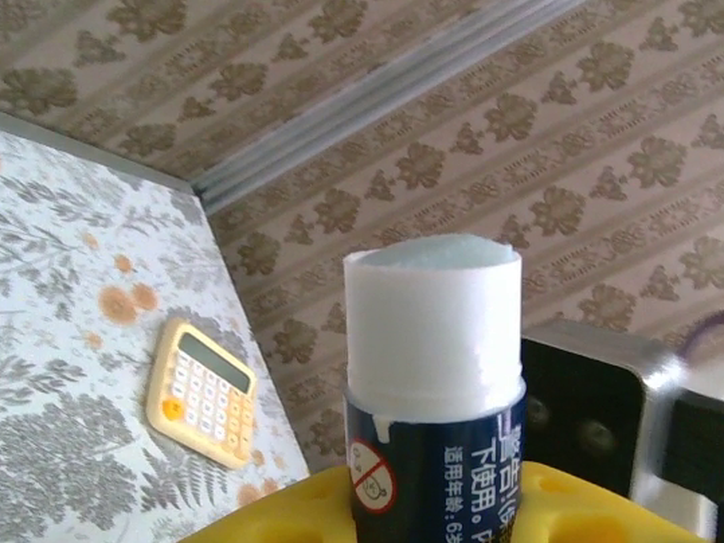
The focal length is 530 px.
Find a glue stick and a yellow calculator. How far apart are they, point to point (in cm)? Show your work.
Glue stick: pixel (434, 304), depth ~ 6.1 cm
Yellow calculator: pixel (200, 389), depth ~ 51.4 cm
Gap across the image ~ 23.8 cm
Depth gap = 51.4 - 6.1 = 45.3 cm
Straight-line distance = sqrt(gap across the image**2 + depth gap**2) = sqrt(23.8**2 + 45.3**2) = 51.2 cm
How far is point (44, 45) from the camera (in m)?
0.453
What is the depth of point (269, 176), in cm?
77.0
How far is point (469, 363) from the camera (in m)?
0.063
